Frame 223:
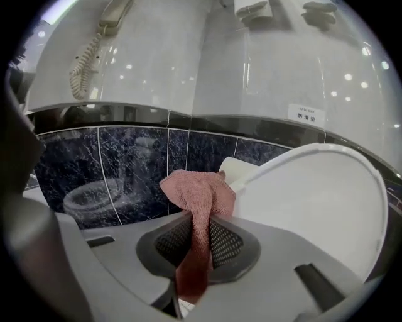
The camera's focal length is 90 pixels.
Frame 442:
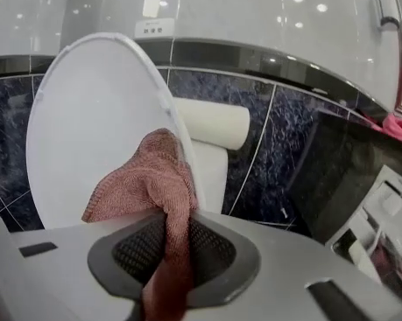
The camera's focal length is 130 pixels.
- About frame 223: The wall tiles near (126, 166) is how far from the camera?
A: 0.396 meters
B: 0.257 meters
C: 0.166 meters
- B
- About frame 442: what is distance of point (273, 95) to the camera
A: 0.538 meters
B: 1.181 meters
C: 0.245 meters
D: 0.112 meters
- C
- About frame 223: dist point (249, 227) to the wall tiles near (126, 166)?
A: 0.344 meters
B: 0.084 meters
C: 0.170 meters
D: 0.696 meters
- A
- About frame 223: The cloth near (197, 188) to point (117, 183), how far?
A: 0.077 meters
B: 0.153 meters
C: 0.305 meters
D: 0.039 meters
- C
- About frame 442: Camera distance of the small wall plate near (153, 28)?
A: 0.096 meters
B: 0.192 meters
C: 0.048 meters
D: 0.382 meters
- B
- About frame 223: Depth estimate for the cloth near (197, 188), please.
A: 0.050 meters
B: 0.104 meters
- B
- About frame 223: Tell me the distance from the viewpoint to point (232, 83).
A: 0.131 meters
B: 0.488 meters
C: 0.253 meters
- C
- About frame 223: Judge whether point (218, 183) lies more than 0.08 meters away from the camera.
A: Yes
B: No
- A
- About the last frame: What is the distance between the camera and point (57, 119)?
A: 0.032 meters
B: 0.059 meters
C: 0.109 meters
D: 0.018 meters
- C
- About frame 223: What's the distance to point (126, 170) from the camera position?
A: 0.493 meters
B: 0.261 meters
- B
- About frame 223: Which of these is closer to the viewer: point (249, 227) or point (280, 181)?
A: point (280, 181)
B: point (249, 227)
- B
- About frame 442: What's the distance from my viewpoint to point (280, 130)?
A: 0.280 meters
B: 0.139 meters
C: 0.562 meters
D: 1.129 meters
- A
